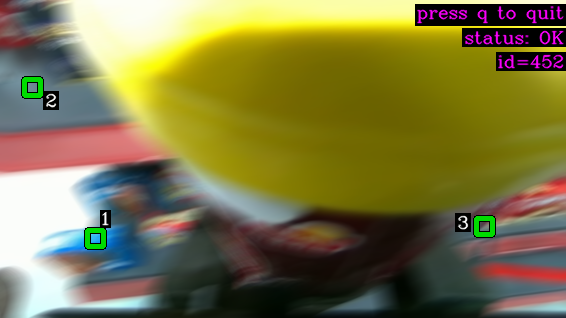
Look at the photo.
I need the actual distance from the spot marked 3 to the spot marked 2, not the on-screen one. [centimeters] About 83.0 cm.
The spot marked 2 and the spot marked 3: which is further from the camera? The spot marked 3 is farther.
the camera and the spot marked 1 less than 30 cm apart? No.
